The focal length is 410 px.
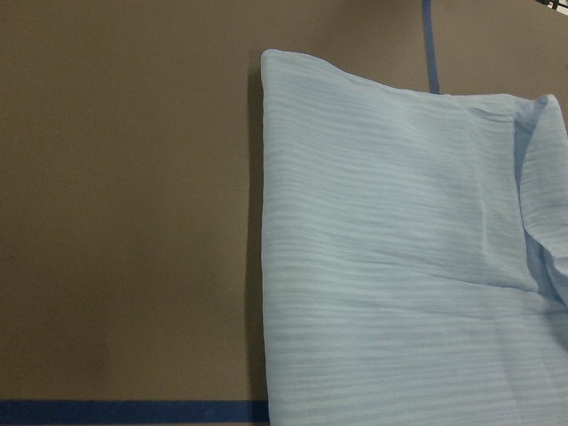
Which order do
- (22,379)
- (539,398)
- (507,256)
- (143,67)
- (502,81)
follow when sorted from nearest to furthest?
(22,379), (143,67), (539,398), (507,256), (502,81)

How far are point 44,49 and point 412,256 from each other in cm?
24.8

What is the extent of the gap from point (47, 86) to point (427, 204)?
244 millimetres

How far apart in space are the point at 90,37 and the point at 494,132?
11.86 inches

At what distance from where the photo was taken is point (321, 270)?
0.235 metres

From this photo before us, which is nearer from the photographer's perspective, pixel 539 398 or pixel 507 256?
pixel 539 398

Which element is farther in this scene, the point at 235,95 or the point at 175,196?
the point at 235,95

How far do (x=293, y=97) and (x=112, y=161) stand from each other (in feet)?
0.379

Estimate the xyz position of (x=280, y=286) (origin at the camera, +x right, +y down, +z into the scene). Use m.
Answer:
(-0.002, 0.038, 0.222)

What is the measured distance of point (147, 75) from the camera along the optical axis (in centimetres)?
24.3

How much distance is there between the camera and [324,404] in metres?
0.210

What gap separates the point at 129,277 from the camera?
0.669ft

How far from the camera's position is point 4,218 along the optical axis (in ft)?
0.629

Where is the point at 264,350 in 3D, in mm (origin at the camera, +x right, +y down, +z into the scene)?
(-10, 71, 217)

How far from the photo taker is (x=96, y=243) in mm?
203

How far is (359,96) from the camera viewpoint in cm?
28.8

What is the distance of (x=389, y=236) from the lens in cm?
26.6

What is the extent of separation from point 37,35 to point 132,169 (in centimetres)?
9.2

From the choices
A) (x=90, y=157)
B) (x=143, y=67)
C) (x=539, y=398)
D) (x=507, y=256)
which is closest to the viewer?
(x=90, y=157)

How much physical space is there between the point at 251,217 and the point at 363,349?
0.097m

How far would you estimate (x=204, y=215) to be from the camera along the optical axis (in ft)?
0.749

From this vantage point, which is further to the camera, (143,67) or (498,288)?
(498,288)

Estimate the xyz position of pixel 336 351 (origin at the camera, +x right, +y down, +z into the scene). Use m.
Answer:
(0.028, 0.073, 0.224)
